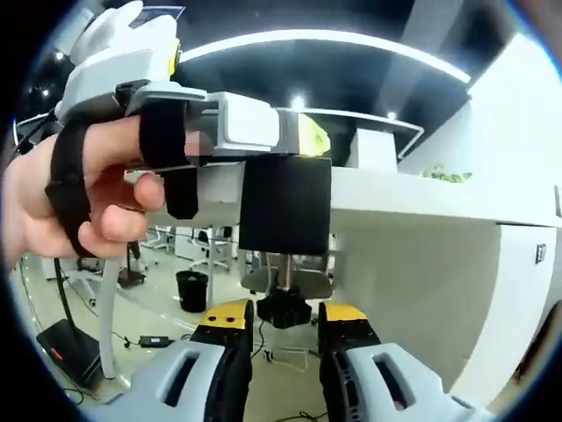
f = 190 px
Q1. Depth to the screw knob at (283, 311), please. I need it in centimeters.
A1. About 9.9 centimeters.

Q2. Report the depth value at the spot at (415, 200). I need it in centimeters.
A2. About 9.4 centimeters.

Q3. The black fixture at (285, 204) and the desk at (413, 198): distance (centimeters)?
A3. About 7.7 centimeters.

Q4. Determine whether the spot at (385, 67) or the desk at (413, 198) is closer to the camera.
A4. The desk at (413, 198).

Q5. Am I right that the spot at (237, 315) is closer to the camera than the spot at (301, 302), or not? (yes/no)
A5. Yes.

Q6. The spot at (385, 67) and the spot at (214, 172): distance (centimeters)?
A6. About 285.4 centimeters.

